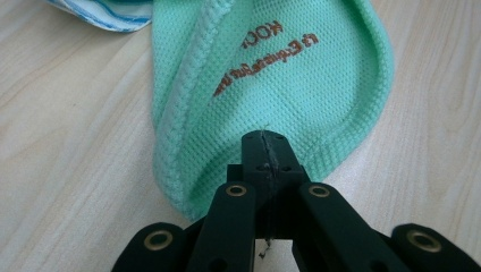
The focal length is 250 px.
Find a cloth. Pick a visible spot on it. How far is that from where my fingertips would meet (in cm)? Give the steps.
Where the fingertips would meet: pixel (261, 152), depth: about 11.4 cm
Cloth: pixel (267, 73), depth: about 12.9 cm
Ahead = object depth - fingertip depth = 12.9 - 11.4 = 1.5 cm
Right of the fingertips: about 0.4 cm
Down from the fingertips: about -4.0 cm
Straight-line distance = sqrt(ahead^2 + right^2 + down^2) = sqrt(1.5^2 + 0.4^2 + (-4.0)^2) = 4.3 cm
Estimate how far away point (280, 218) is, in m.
0.077
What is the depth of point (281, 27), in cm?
13.9
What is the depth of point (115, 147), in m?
0.110
